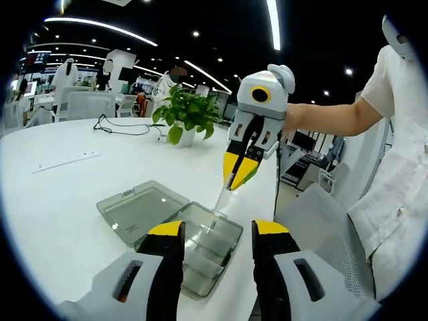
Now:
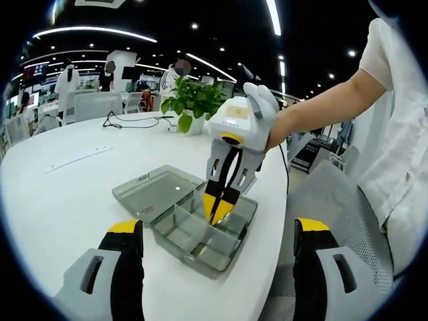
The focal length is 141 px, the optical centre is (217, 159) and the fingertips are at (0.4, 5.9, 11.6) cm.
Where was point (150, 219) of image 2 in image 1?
[134, 238]
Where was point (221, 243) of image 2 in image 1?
[205, 265]
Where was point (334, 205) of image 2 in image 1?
[321, 232]
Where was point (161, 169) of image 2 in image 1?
[147, 184]
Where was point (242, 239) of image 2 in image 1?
[225, 265]
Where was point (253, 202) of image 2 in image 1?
[238, 227]
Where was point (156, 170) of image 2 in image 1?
[142, 186]
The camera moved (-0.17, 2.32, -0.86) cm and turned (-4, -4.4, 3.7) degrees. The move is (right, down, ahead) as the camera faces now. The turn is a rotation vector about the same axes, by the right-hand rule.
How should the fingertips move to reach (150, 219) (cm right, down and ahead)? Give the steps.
Same point in image 1: (134, 238)
Lens distortion: too large to triangulate
Estimated depth ≈ 18.5 cm
Right of the camera ≈ -10.1 cm
Down from the camera ≈ 9.0 cm
Offset = (right, down, depth) - fingertips = (-10.1, 9.0, 18.5) - (0.4, 5.9, 11.6) = (-10.5, 3.1, 6.9) cm
If I closed now, would that point be between the fingertips? no
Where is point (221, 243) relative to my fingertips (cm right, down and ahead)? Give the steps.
Same point in image 1: (205, 265)
Lens distortion: too large to triangulate
Estimated depth ≈ 17.9 cm
Right of the camera ≈ 0.7 cm
Down from the camera ≈ 12.0 cm
Offset = (right, down, depth) - fingertips = (0.7, 12.0, 17.9) - (0.4, 5.9, 11.6) = (0.3, 6.1, 6.3) cm
If I closed now, would that point be between the fingertips? no
